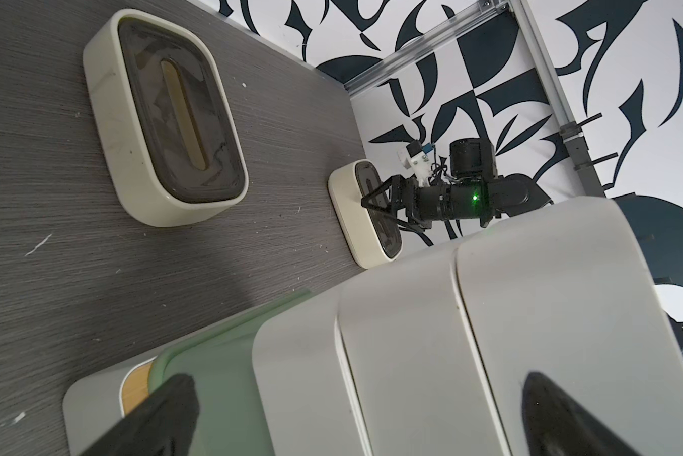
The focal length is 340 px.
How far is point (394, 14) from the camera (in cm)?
76.1
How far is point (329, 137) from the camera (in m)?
0.76
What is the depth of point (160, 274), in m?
0.35
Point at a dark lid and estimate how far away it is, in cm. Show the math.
Position in the image: (182, 112)
Opposite edges: (157, 26), (208, 201)
Size in the image = sqrt((208 - 157)**2 + (201 - 26)**2) = 182 px
True size ~ 18.3 cm
Distance from the camera = focal length * true size / size in the image = 340 * 18.3 / 182 = 34.2 cm
